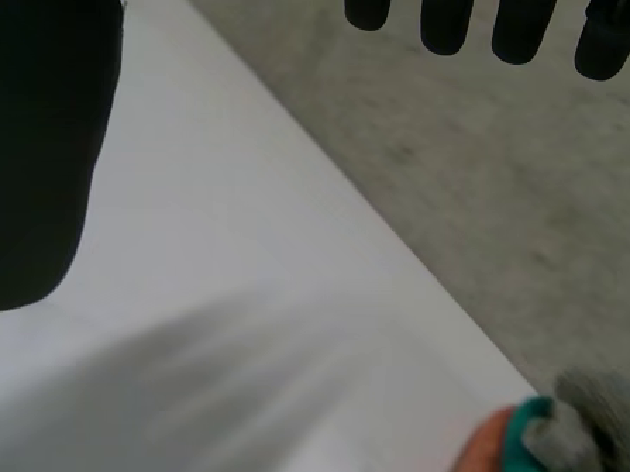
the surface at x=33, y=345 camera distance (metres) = 0.222
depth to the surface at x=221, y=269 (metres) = 0.353
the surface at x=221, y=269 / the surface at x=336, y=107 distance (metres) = 0.405
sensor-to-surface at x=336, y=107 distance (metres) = 0.704
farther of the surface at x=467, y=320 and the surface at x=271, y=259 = surface at x=467, y=320
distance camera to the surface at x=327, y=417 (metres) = 0.320
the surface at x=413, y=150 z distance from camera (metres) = 0.671
